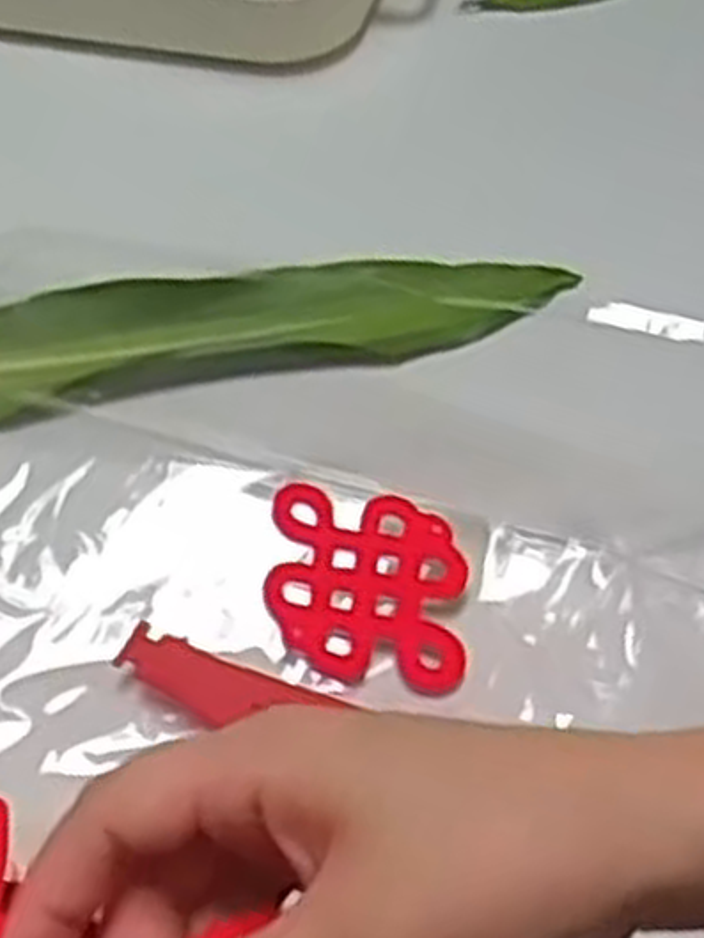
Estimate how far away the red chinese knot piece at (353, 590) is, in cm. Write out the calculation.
Endpoints: (409, 500), (409, 689)
Physical size ≈ 6.2 cm
Size in the image = 689 - 500 = 189 px
Focal length ≈ 1370 px
Distance from the camera = focal length * physical size / size in the image = 1370 * 6.2 / 189 = 44.9 cm
